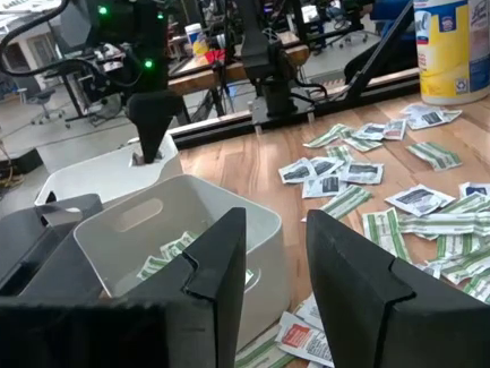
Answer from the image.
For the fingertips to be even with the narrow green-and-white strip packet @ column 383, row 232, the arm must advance 233 millimetres.
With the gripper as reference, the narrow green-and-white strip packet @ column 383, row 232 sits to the right.
